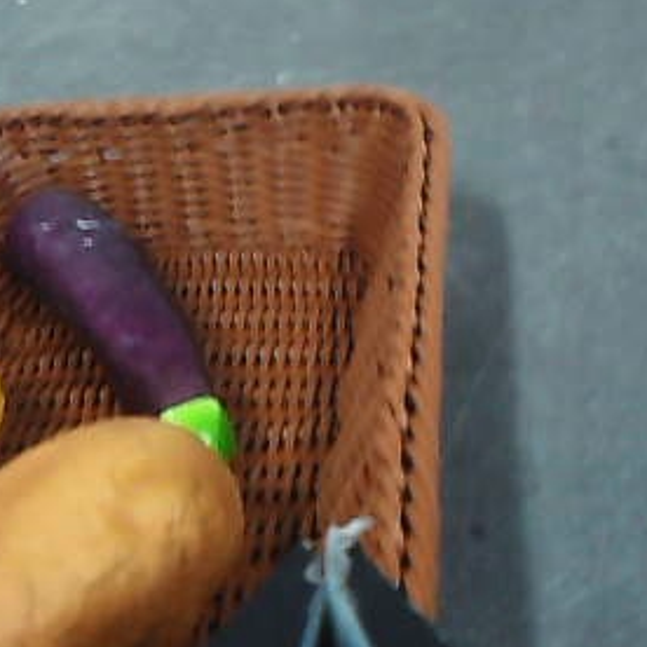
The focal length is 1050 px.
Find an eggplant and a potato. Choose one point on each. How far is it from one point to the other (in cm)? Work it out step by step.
Eggplant: pixel (69, 247), depth ≈ 35.1 cm
Potato: pixel (52, 594), depth ≈ 21.9 cm
Difference in the image plane ≈ 9.1 cm
Depth difference = 35.1 - 21.9 = 13.2 cm
Total distance = sqrt(difference in the image plane^2 + depth difference^2) = sqrt(9.1^2 + 13.2^2) = 16.0 cm
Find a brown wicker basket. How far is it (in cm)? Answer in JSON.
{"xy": [287, 212], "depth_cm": 41.1}
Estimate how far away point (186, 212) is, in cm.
41.6
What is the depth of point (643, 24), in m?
0.58
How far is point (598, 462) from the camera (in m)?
0.32
